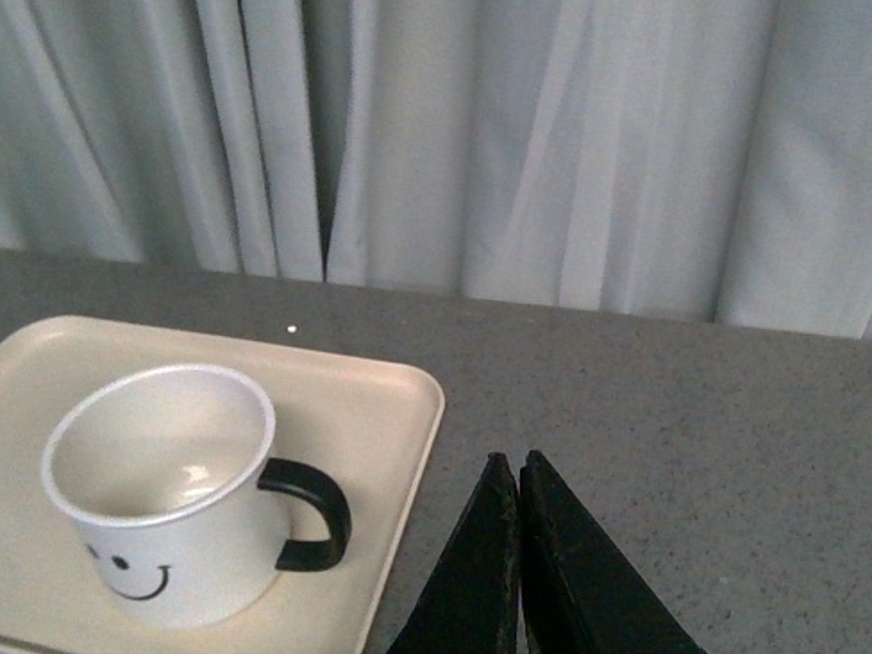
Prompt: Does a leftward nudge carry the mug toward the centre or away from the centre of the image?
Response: away from the centre

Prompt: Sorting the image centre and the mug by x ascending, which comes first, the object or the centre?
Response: the object

